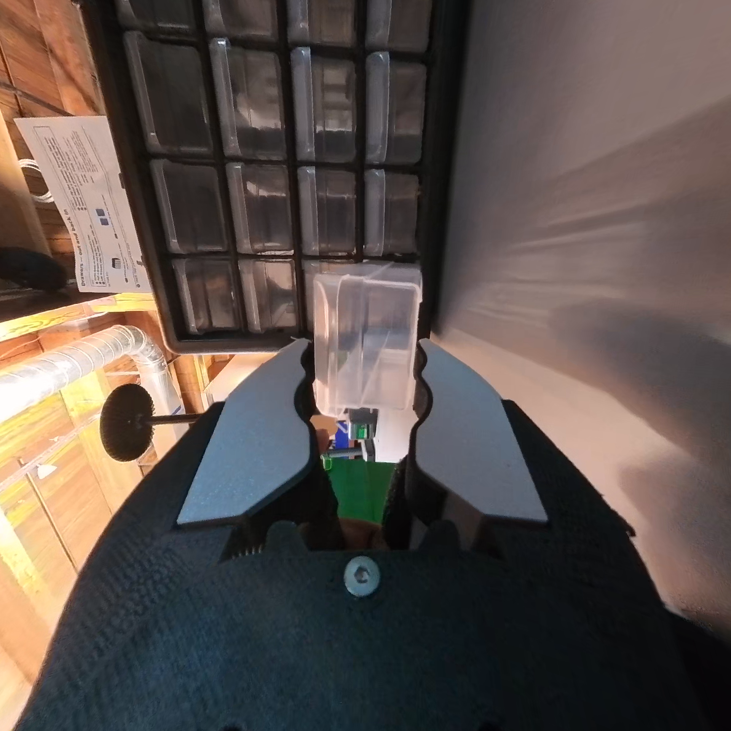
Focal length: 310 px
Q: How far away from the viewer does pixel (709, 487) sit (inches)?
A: 2.7 inches.
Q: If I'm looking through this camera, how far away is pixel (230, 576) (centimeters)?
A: 4.9 centimeters.
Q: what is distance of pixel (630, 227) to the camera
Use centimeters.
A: 8.6 centimeters.
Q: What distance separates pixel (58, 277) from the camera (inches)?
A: 92.4 inches.
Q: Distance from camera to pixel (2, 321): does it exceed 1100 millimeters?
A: Yes.
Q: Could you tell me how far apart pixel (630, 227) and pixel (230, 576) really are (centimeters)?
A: 12.6 centimeters.
